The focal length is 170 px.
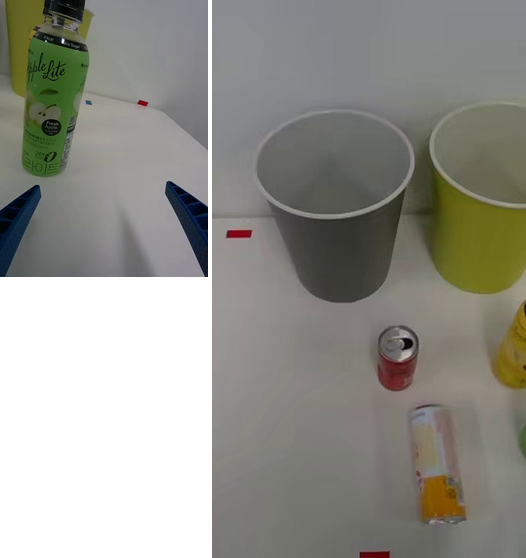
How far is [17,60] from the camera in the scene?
39.4 cm

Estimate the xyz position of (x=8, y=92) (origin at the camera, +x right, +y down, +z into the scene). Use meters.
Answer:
(-0.243, -0.119, 0.433)

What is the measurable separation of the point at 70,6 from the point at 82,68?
2.03 inches

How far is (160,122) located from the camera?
58.4 cm

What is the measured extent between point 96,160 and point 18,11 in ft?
1.106

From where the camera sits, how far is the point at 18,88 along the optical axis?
1.414ft

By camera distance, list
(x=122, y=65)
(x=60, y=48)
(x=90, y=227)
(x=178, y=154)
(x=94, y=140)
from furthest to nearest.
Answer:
(x=122, y=65) > (x=178, y=154) > (x=94, y=140) > (x=90, y=227) > (x=60, y=48)

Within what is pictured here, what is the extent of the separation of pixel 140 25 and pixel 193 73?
286mm

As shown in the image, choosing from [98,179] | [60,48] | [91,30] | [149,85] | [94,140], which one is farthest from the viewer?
[149,85]

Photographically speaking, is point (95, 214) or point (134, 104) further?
point (134, 104)

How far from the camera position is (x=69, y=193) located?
22.1cm

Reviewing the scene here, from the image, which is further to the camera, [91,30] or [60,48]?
[91,30]

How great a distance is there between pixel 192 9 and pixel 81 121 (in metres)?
0.513

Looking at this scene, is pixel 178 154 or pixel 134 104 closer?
pixel 178 154

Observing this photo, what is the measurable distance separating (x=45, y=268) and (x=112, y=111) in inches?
17.36

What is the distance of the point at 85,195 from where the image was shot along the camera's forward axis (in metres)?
0.226

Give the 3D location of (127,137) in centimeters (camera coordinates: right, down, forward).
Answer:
(5.8, -0.4, 41.0)

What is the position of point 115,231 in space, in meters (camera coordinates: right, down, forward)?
(0.013, 0.107, 0.194)

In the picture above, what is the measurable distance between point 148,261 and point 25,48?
1.448 ft

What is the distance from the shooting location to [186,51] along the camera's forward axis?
0.604 metres

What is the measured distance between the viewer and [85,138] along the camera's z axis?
35.0 cm

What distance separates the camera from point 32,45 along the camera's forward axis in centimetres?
15.8

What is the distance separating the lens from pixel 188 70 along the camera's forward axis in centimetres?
64.7
